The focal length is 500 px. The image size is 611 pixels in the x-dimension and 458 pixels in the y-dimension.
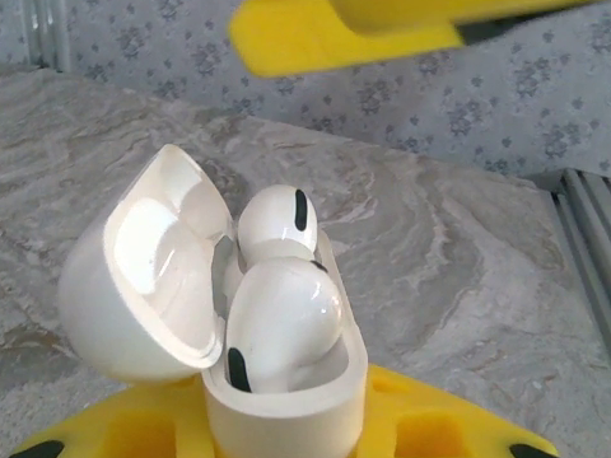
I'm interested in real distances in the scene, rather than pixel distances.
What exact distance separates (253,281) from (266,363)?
10 mm

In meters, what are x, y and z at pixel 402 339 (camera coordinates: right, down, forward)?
(0.064, 0.072, 0.339)

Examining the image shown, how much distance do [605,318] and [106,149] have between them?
17.91 inches

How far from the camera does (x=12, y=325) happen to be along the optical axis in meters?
0.287

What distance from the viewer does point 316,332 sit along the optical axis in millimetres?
62

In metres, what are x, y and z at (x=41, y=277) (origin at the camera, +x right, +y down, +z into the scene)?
(-0.177, 0.033, 0.323)

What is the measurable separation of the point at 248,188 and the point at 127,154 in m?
0.128

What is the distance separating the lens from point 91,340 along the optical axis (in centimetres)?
5.8

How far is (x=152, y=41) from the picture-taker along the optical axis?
0.667 meters

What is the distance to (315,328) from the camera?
6.2cm

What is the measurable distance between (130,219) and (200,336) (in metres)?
0.017

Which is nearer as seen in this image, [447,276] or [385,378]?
[385,378]

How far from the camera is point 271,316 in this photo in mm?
62

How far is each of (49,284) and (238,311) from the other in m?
0.303

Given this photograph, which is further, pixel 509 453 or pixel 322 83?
pixel 322 83

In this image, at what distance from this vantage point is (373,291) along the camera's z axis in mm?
373

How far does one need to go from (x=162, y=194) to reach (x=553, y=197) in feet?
1.992

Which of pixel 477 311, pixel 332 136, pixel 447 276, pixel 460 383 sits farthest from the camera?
pixel 332 136

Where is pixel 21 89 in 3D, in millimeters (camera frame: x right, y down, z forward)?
(-337, -165, 559)

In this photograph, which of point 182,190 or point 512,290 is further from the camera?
point 512,290

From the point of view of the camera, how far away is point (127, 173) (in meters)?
0.447

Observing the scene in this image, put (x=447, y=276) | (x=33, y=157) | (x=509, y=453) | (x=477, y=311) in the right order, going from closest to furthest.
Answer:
(x=509, y=453) → (x=477, y=311) → (x=447, y=276) → (x=33, y=157)

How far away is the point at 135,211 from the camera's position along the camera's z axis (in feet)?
0.212
